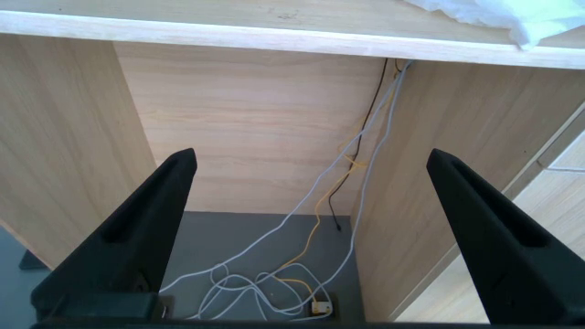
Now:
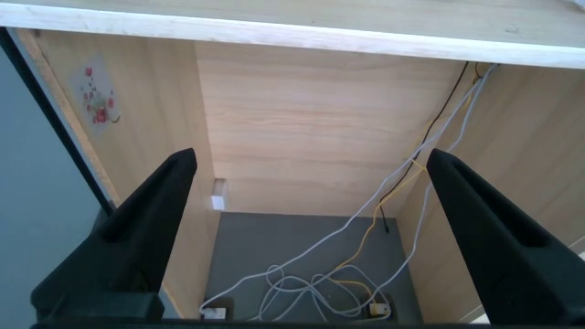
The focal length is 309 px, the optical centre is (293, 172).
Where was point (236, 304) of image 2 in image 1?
[176, 303]
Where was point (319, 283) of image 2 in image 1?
[263, 282]
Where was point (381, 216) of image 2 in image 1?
[331, 213]
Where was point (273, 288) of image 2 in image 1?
[216, 286]
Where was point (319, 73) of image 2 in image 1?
[242, 70]
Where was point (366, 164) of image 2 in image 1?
[309, 162]
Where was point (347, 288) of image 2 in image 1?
[291, 286]
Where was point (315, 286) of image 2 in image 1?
[258, 284]
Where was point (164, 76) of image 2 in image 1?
[56, 72]
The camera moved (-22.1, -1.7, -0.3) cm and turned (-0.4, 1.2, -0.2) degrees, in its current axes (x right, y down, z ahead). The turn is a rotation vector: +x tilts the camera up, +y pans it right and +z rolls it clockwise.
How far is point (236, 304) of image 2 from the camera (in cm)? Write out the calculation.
Same point in image 1: (176, 303)
Lens distortion: small
Corrected for the turn = (176, 303) rotated by (0.4, -1.2, 0.2) degrees = (168, 301)
Shift in x = 168 - 236 = -68 px
Pixels from centre = 168 - 293 = -125 px
Depth = (focal length · move right - pixels from centre · move ahead) / shift = (309 · (-22.1) - (-125) · (-0.3)) / (-68) = (-6828.9 - 37.5) / (-68) = -6866.4 / (-68) = 101.0 cm
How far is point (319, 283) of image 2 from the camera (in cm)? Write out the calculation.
Same point in image 1: (263, 282)
Lens distortion: small
Corrected for the turn = (263, 282) rotated by (0.4, -1.2, 0.2) degrees = (256, 280)
Shift in x = 256 - 319 = -63 px
Pixels from centre = 256 - 293 = -37 px
Depth = (focal length · move right - pixels from centre · move ahead) / shift = (309 · (-22.1) - (-37) · (-0.3)) / (-63) = (-6828.9 - 11.1) / (-63) = -6840 / (-63) = 108.6 cm
